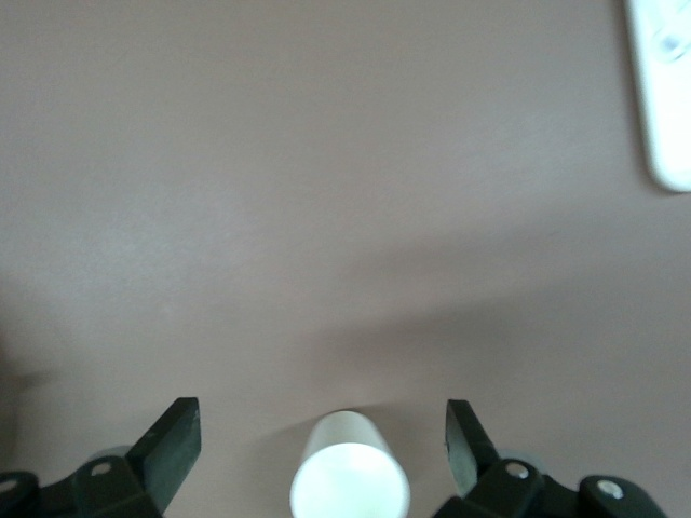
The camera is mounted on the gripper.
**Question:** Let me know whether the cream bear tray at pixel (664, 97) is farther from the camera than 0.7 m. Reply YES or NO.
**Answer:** NO

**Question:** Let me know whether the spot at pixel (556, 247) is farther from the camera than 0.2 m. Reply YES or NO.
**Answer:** YES

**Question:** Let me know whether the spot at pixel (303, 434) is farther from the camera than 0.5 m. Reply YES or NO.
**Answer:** NO

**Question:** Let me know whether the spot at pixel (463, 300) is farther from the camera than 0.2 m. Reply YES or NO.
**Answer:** YES

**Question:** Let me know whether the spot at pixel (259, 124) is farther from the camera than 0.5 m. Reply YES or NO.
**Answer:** NO

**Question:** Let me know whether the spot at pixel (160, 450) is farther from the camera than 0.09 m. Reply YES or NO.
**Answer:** YES

